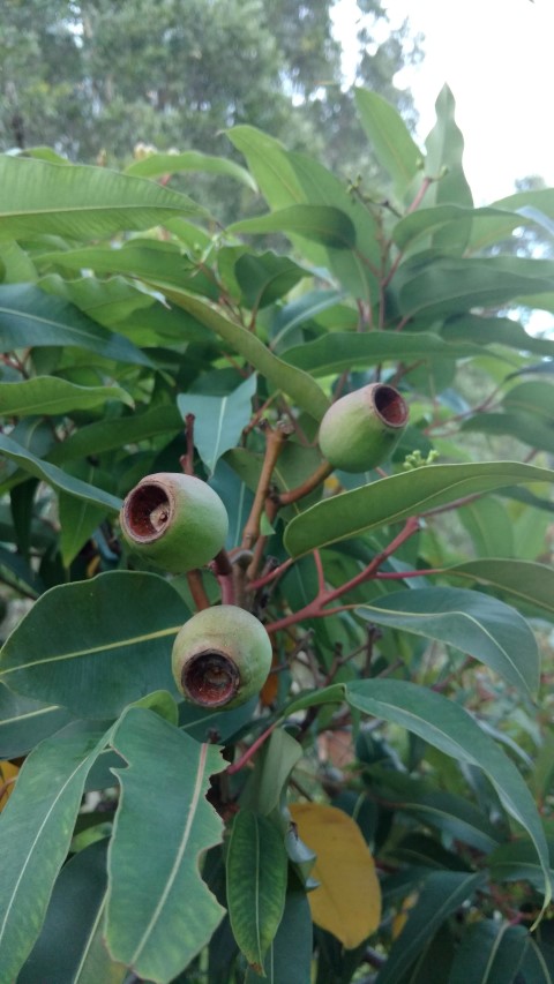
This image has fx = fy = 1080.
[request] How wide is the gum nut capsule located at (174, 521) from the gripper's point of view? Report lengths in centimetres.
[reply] The gum nut capsule located at (174, 521): about 2.8 cm.
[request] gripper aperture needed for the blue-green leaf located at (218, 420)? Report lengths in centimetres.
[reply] Around 2.4 cm across.
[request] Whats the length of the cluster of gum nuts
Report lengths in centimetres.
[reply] Around 9.2 cm, longest side.
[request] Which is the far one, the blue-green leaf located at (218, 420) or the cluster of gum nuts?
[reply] The more distant is the blue-green leaf.
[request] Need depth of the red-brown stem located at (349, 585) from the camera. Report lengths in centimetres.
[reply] About 32.8 cm from the camera.
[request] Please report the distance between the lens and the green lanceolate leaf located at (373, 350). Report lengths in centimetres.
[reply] Estimated at 38.7 cm.
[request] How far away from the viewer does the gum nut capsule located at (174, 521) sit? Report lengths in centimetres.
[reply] 27.7 cm or so.
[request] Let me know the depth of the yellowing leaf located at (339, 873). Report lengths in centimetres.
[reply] 37.2 cm from the camera.
